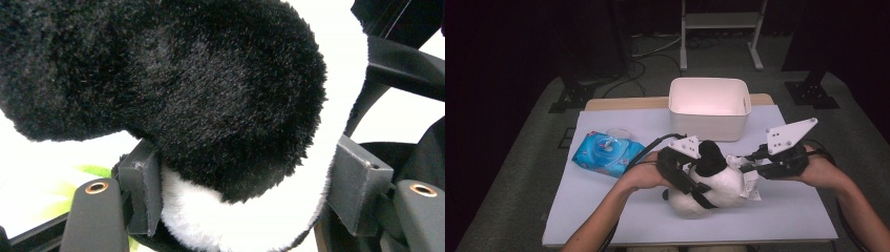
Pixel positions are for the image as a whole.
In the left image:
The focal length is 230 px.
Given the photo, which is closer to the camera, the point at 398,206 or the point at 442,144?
the point at 398,206

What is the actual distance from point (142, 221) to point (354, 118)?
0.490m

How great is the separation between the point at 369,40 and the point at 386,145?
18.8 centimetres

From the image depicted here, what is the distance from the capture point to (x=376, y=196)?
0.222ft

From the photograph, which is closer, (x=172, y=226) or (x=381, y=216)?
(x=381, y=216)

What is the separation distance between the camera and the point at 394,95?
1.253 meters

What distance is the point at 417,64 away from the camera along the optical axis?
0.347 metres

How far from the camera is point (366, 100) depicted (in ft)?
1.366

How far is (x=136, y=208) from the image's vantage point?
2.80 inches

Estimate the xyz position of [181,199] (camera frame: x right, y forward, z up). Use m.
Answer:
(-0.019, 0.103, -0.033)

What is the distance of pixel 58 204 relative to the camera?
0.239 metres

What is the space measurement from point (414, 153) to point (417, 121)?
1.144 metres

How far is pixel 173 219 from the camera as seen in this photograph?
91 mm

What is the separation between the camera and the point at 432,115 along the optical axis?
1185mm

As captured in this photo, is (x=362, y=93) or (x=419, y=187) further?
(x=362, y=93)

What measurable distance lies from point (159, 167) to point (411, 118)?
1476 millimetres

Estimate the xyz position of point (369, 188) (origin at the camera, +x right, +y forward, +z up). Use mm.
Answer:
(44, 67, -18)
